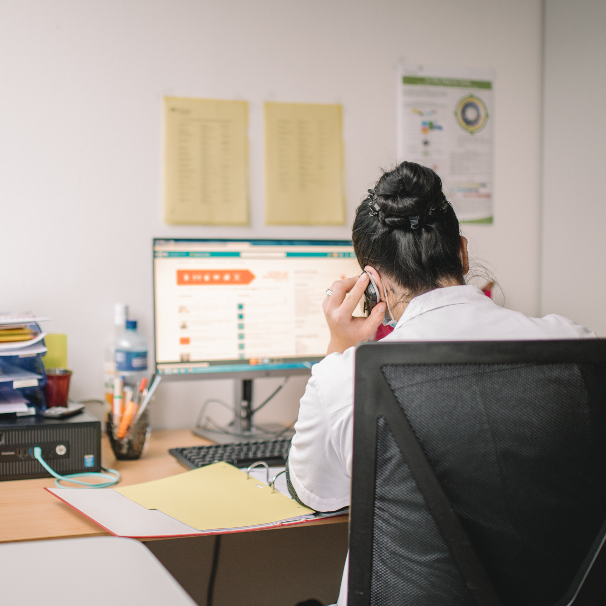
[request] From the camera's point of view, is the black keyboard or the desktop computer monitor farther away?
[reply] The desktop computer monitor.
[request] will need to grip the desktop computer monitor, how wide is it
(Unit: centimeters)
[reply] 46cm.
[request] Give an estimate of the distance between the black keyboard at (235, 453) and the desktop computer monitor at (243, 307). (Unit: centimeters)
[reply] 35cm.
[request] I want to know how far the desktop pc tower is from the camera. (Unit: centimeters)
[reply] 134cm.
